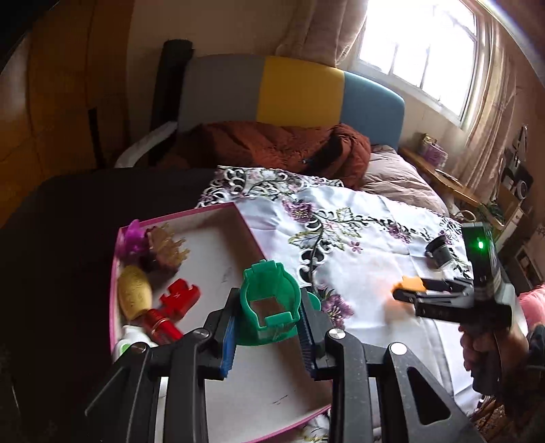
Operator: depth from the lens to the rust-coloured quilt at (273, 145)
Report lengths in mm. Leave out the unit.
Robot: 701
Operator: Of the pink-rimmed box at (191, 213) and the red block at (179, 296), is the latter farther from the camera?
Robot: no
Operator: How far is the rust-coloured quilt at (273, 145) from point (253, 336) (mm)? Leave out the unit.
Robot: 718
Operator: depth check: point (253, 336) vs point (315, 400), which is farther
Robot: point (315, 400)
